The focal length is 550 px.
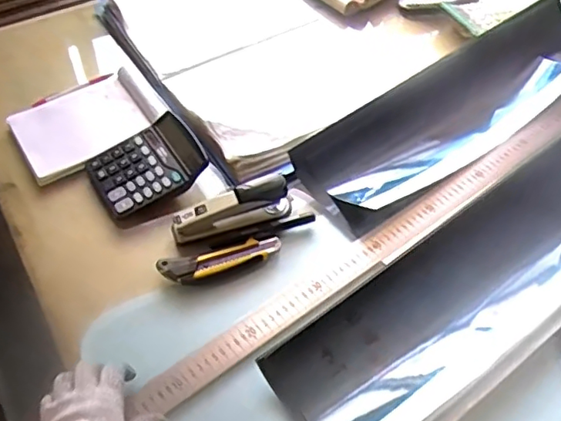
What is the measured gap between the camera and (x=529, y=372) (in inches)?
24.05

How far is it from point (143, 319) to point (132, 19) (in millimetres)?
555

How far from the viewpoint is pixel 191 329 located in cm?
60.8

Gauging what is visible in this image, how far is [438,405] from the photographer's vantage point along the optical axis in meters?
0.551

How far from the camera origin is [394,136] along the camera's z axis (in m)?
0.786

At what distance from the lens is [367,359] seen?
607 millimetres

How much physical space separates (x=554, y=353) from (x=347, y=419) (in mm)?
259

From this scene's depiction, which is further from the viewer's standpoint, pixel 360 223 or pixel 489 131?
pixel 489 131

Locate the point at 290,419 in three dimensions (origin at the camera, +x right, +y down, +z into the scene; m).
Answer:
(0.008, 0.213, 0.554)

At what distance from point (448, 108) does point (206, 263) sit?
0.430 meters

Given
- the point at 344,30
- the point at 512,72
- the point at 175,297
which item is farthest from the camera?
the point at 344,30

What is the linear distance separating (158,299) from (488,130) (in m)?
0.533

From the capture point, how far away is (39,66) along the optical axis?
3.024ft

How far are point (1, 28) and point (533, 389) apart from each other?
92.9cm

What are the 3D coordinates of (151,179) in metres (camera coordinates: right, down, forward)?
(-0.172, -0.040, 0.708)

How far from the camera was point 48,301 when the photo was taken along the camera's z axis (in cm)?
65.0

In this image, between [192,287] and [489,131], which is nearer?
[192,287]

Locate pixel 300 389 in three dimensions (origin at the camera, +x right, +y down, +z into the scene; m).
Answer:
(0.018, 0.188, 0.572)

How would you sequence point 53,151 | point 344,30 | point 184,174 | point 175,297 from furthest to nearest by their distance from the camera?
point 344,30 > point 53,151 > point 184,174 > point 175,297

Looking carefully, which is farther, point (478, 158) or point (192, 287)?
point (478, 158)

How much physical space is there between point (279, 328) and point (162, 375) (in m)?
0.138

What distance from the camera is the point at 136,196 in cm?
69.3

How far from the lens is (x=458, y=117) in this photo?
0.824m
